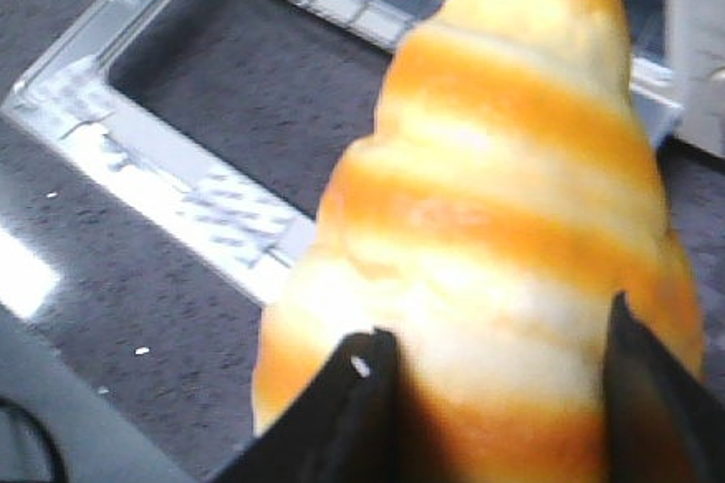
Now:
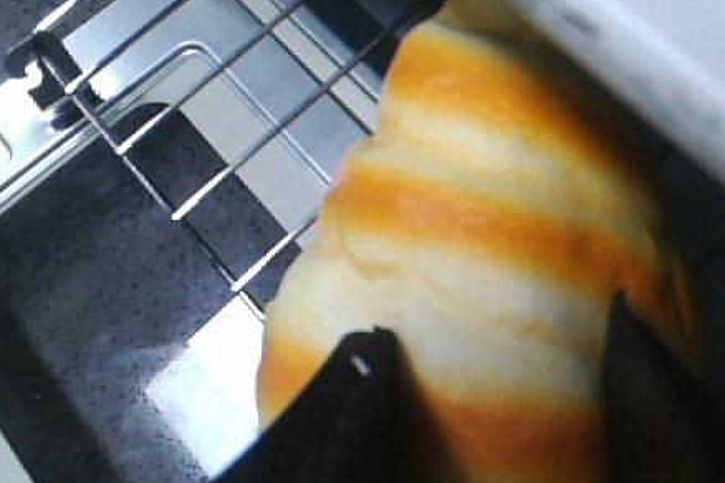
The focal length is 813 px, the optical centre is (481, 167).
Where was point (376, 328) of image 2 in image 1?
moved
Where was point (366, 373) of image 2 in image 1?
on the gripper
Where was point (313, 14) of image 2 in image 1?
out of view
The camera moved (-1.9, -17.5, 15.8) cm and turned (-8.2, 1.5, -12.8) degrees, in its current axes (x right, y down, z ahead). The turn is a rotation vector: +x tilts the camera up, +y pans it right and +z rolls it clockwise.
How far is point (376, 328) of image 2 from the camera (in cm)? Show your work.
Match in image 1: it moved, so can't triangulate
Depth by eye ≈ 11.4 cm
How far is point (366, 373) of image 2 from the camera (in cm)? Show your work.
Match in image 1: it moves with the camera, so can't triangulate
Depth by eye ≈ 9.9 cm
